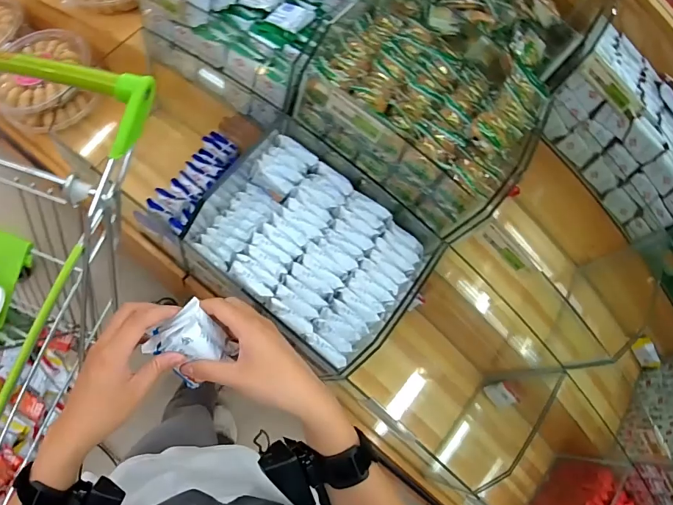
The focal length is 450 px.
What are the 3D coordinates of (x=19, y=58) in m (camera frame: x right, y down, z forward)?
(-0.322, -0.229, 0.371)

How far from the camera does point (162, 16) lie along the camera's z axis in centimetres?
59.5

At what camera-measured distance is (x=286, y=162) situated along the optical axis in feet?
2.18

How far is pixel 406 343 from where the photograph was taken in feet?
2.75

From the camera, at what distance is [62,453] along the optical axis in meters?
0.28

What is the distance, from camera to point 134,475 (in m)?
0.43

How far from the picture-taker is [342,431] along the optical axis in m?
0.34

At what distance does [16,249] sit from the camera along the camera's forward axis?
52.4 centimetres

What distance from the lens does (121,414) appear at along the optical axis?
0.32 metres

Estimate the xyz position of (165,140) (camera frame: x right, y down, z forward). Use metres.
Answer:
(-0.323, -0.226, 0.822)

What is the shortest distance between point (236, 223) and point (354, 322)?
0.754 feet

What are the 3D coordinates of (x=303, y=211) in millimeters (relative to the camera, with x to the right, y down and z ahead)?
(-47, -59, 652)

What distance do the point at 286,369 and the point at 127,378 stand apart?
0.418ft

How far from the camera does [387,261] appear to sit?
66.4 centimetres

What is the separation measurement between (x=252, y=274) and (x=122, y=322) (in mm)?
283

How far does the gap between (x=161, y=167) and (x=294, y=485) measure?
63.0 centimetres
